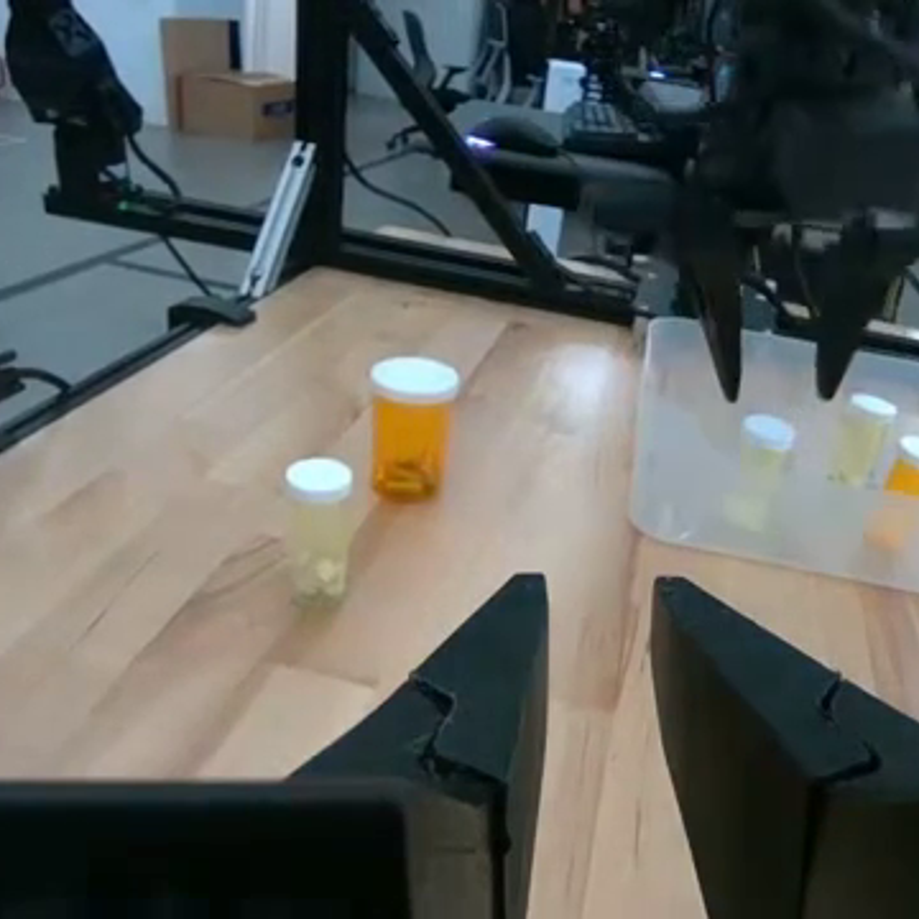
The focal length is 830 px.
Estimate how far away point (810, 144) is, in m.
0.292
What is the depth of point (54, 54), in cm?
71.1
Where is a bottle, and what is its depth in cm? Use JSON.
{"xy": [317, 476], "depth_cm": 33.1}
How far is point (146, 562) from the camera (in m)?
0.366
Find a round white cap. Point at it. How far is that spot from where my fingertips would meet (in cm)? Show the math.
Where the fingertips would meet: pixel (613, 605), depth ≈ 10.9 cm
Round white cap: pixel (414, 381), depth ≈ 41.8 cm
Forward = object depth − fingertip depth = 41.8 − 10.9 = 30.9 cm
Right of the fingertips ≈ -7.0 cm
Down from the fingertips ≈ -6.0 cm
Straight-line distance = √(forward² + right² + down²) = √(30.9² + (-7.0)² + (-6.0)²) = 32.2 cm
